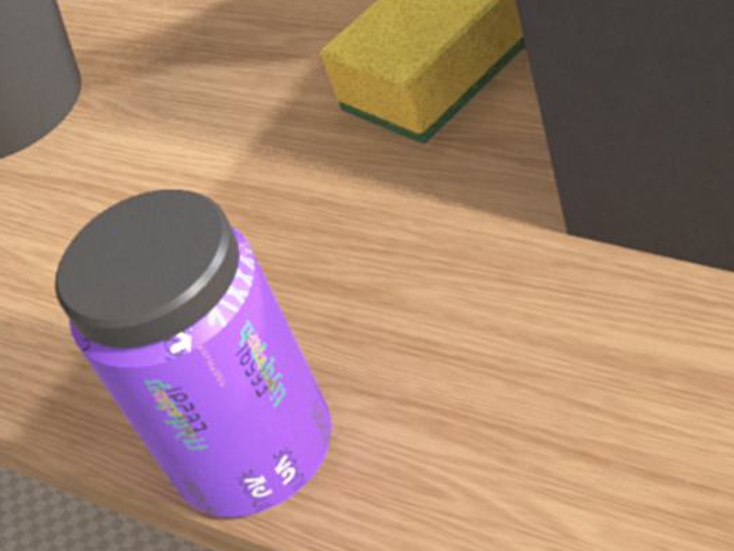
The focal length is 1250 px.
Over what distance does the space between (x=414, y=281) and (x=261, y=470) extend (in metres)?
0.13

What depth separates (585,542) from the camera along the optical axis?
0.46m

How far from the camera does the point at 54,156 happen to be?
27.62 inches

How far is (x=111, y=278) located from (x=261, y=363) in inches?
2.47

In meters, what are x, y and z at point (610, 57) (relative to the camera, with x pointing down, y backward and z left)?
(-0.081, -0.463, -0.091)

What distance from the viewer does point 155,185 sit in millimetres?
660

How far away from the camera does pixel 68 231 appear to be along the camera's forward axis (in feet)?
2.15

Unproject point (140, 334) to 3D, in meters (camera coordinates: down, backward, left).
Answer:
(0.020, -0.419, 0.076)

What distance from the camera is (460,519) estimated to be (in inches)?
18.73

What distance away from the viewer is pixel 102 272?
43.4cm

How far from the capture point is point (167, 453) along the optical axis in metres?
0.47

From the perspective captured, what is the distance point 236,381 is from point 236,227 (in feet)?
0.61

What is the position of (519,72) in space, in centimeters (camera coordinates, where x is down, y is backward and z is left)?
(-10.5, -64.2, -7.9)

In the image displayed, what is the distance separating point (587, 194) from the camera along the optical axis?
1.737ft

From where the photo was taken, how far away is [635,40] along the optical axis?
0.45 meters

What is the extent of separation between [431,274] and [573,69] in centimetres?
12.7
